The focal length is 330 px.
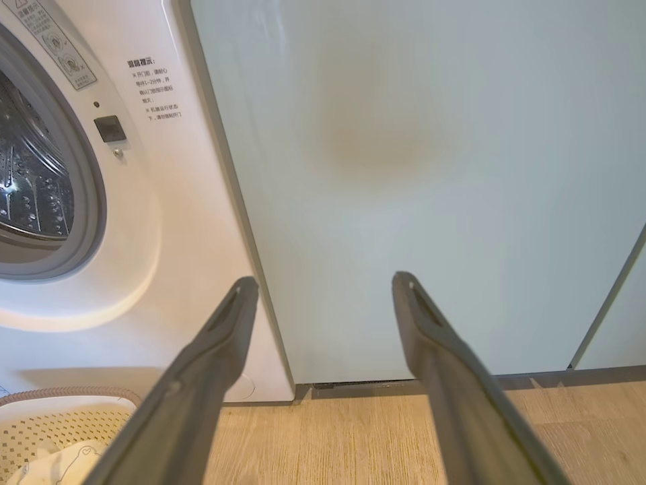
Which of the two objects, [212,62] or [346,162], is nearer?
[212,62]

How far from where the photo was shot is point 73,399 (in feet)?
1.534

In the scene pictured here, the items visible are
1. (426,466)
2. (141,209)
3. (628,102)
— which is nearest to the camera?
(628,102)

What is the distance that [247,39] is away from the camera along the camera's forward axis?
9.45 inches

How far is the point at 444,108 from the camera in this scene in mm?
265

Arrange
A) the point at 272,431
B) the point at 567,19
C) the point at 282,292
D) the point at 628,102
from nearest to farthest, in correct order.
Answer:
the point at 567,19
the point at 628,102
the point at 282,292
the point at 272,431

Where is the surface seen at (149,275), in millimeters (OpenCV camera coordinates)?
(-201, 39, 383)

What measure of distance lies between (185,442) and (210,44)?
0.865ft

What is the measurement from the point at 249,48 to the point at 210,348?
23.7 centimetres

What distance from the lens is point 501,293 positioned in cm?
38.6

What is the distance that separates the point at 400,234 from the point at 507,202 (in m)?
0.105

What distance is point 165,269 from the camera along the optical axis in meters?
0.372

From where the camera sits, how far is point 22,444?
1.575 ft

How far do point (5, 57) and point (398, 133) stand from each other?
13.05 inches

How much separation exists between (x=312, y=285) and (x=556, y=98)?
0.288 m

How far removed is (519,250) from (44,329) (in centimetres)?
61.6

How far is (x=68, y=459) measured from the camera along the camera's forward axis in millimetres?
394

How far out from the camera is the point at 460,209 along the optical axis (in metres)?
0.320

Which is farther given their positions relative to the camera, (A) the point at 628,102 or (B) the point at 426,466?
(B) the point at 426,466

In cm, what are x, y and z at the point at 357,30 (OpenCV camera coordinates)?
(2.5, -15.2, 23.5)

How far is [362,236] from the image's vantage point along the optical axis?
34.1 centimetres

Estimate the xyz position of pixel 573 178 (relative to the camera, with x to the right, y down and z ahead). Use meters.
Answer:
(0.231, -0.059, 0.297)

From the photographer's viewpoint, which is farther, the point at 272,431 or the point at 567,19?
the point at 272,431
